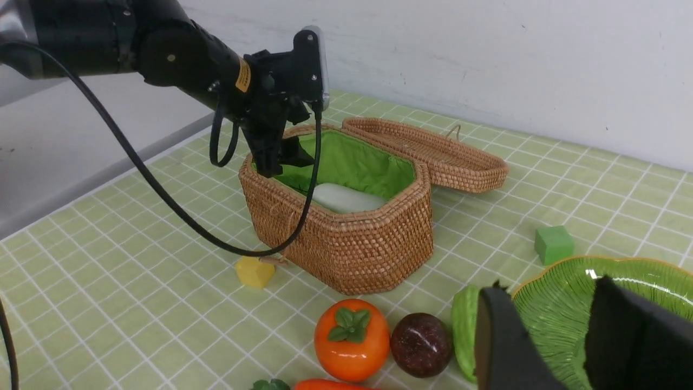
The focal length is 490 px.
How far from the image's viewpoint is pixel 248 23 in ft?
4.084

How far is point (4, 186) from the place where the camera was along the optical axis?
989mm

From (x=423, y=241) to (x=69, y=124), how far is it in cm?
100.7

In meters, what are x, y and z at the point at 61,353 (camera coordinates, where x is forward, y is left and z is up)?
(0.617, 0.370, -0.188)

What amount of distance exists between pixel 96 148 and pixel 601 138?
3.319 ft

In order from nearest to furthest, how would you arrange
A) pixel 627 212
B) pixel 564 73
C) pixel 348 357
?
pixel 348 357, pixel 627 212, pixel 564 73

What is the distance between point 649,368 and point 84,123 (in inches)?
52.51

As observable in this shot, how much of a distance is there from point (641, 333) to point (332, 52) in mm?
1089

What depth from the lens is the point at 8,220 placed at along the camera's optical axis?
898 millimetres

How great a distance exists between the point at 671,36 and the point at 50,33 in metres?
0.730

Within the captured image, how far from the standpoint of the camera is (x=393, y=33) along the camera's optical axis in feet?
3.201

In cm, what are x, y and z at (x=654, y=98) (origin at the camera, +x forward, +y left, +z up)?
(73.2, -44.1, 15.6)

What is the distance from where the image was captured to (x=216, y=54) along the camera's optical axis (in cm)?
43.0

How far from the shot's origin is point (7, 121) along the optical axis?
4.152 ft

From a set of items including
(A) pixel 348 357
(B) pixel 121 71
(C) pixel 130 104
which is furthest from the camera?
(C) pixel 130 104

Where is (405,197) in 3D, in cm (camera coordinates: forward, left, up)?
(57.6, -5.7, 0.7)

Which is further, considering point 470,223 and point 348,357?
point 470,223

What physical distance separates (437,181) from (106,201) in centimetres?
60.7

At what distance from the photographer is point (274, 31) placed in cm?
119.9

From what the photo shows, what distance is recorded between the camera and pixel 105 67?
1.258 ft

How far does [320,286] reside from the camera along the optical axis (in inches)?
25.59

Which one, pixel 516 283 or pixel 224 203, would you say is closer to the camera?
pixel 516 283

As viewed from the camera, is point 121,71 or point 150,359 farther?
point 150,359
